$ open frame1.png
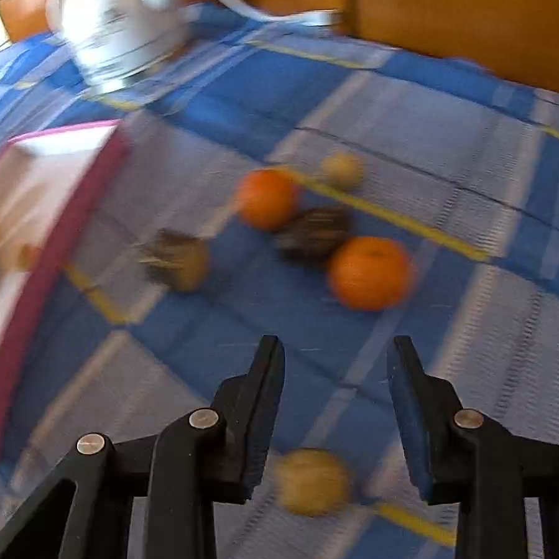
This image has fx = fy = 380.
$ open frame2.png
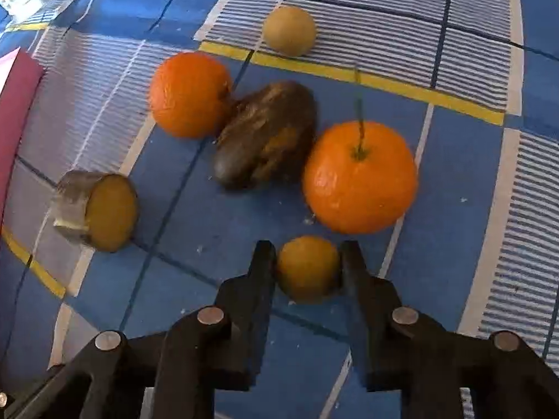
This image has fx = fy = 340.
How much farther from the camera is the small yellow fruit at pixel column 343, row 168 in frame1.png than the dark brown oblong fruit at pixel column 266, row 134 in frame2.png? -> 5.4 inches
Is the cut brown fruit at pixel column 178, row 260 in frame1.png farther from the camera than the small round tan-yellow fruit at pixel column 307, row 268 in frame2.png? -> Yes
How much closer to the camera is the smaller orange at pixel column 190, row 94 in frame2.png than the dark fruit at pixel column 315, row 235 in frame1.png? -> 3.0 inches
